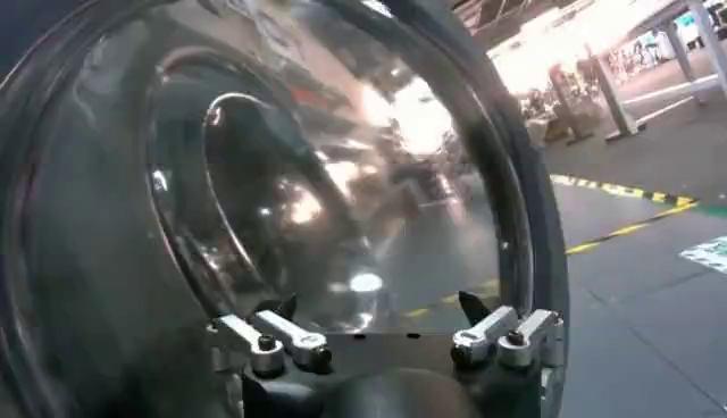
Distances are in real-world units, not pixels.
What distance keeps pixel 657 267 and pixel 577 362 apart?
46.4cm

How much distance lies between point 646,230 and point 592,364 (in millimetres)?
792

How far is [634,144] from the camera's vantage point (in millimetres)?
2915

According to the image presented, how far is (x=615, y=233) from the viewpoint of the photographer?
1.479 m

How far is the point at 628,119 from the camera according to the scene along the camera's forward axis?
10.870 ft

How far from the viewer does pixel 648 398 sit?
690 mm

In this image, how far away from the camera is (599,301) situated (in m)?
1.080

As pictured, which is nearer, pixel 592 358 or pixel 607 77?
pixel 592 358

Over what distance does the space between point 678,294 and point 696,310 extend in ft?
0.299

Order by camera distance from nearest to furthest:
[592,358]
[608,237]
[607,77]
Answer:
1. [592,358]
2. [608,237]
3. [607,77]

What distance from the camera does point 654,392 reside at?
696 millimetres

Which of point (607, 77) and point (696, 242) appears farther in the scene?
point (607, 77)

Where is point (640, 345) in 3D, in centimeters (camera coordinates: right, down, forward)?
(61.5, 29.4, 82.9)

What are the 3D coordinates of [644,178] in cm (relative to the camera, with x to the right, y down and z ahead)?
(147.8, -18.5, 196.2)

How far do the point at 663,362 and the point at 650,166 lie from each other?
1.830m

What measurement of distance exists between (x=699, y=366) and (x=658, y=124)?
336.2cm

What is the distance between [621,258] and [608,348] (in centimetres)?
51.4

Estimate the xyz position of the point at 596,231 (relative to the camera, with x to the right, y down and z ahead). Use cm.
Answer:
(100.0, 7.4, 160.4)

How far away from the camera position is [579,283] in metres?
1.238

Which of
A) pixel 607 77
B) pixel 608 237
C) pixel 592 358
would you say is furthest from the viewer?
pixel 607 77

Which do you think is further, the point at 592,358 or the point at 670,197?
the point at 670,197

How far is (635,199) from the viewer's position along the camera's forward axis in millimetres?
1745

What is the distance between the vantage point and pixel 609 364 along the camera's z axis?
822 millimetres
